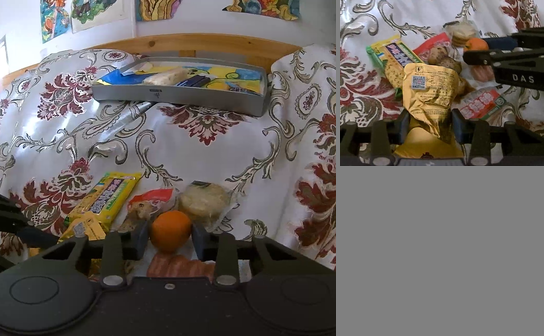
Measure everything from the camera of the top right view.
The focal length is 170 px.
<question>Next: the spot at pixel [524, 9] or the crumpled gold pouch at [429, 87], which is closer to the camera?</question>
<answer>crumpled gold pouch at [429, 87]</answer>
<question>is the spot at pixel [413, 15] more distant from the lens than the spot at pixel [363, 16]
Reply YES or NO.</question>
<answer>YES.</answer>
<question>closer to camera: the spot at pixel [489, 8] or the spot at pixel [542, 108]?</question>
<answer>spot at pixel [542, 108]</answer>
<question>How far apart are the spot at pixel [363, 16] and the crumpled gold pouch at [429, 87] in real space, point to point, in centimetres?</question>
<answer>16.4</answer>
